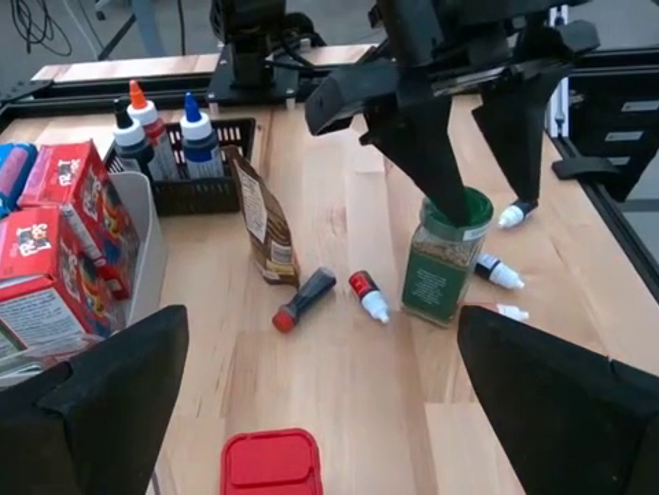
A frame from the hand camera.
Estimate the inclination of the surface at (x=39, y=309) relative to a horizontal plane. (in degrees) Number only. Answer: 85
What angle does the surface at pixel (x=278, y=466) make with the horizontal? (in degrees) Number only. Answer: 2
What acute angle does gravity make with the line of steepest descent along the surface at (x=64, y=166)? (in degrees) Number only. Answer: 82
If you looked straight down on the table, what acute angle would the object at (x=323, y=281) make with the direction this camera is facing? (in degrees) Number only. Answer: 39
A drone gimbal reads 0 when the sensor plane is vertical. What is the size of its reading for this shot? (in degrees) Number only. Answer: 46
